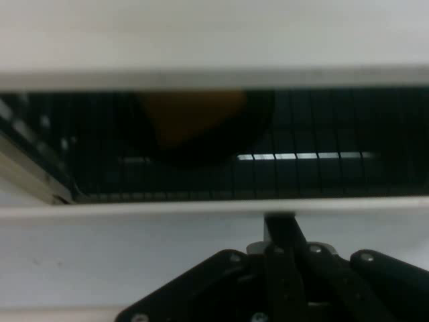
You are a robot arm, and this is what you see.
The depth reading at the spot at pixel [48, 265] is 44.5 cm.
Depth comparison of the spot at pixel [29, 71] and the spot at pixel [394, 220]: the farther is the spot at pixel [394, 220].
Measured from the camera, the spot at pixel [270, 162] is 46.2 cm away.
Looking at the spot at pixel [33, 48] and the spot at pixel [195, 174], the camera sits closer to the spot at pixel [33, 48].
